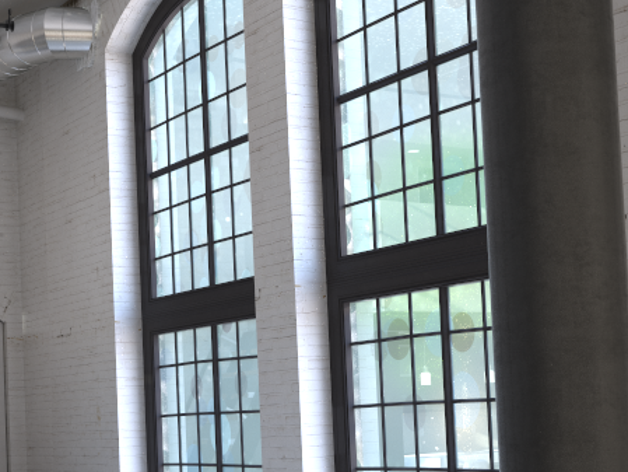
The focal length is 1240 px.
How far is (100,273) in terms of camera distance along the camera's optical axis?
11.4 meters

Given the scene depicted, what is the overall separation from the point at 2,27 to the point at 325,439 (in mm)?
5005

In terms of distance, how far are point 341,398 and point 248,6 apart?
9.64 feet

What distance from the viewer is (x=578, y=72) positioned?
4535mm

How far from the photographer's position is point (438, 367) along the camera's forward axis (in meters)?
7.68

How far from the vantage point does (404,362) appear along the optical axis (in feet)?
26.2

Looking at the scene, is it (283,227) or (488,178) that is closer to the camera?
(488,178)

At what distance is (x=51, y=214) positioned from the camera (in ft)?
40.7

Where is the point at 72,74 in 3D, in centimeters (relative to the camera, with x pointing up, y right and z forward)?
(149, -224, 1204)

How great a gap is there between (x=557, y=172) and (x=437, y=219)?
10.6 ft

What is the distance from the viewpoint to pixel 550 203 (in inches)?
176

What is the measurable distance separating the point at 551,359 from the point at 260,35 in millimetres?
5159

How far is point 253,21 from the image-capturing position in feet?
30.0

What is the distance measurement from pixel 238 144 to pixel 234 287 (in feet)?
3.69

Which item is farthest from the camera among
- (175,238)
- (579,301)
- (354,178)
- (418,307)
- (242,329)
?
(175,238)

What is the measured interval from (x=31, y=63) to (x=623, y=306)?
27.6 feet

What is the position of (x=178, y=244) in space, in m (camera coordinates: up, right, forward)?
(-0.08, -1.15, 10.78)

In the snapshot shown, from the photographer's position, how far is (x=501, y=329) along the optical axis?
457 centimetres

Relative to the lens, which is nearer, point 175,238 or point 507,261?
point 507,261

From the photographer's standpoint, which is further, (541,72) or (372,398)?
(372,398)

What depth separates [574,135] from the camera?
4499 millimetres

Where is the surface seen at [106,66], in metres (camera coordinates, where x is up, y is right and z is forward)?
(1.49, -1.82, 11.39)

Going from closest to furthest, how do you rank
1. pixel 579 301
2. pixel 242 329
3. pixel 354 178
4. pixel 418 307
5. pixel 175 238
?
pixel 579 301 < pixel 418 307 < pixel 354 178 < pixel 242 329 < pixel 175 238
